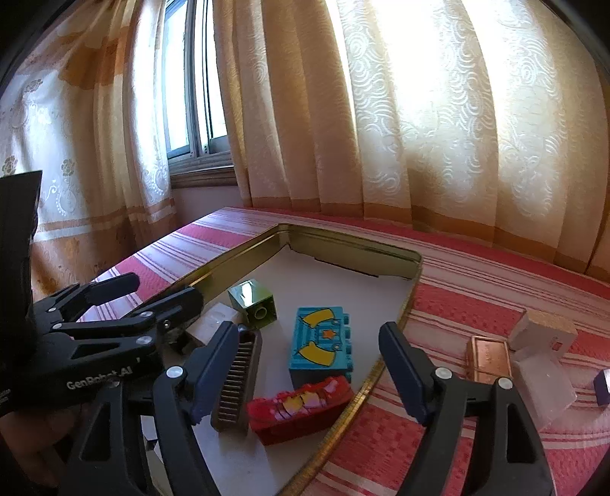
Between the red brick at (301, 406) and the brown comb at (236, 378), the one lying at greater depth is the brown comb.
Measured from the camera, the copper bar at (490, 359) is 13.9 centimeters away.
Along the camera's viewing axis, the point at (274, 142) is 44.0 centimeters out.
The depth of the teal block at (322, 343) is 15.9 centimeters.
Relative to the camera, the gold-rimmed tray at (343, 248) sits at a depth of 28.9 centimeters.
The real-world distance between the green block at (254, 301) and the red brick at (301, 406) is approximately 11.0 centimeters.
